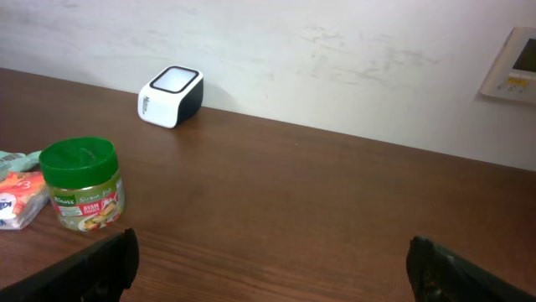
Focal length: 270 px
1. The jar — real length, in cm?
9.9
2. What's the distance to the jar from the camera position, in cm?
26.7
